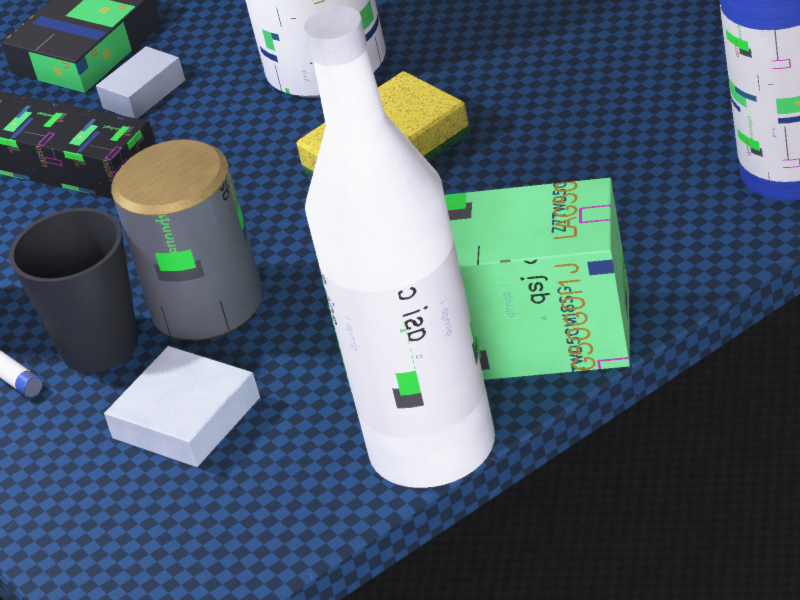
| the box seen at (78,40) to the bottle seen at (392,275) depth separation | 0.5m |
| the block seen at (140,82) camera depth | 1.8m |
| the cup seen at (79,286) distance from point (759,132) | 0.4m |
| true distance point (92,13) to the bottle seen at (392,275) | 0.6m |
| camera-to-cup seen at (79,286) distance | 1.6m |
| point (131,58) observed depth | 1.8m |
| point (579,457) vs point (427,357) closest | point (427,357) |
